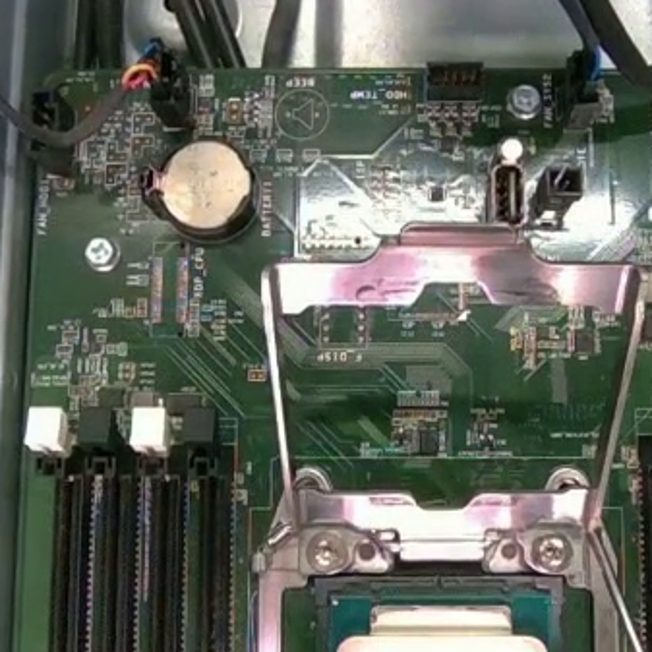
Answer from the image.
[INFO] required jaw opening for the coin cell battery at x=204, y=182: 2.2 cm
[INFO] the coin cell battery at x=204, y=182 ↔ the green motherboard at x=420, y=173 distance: 4.8 cm
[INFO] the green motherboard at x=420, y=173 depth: 17.3 cm
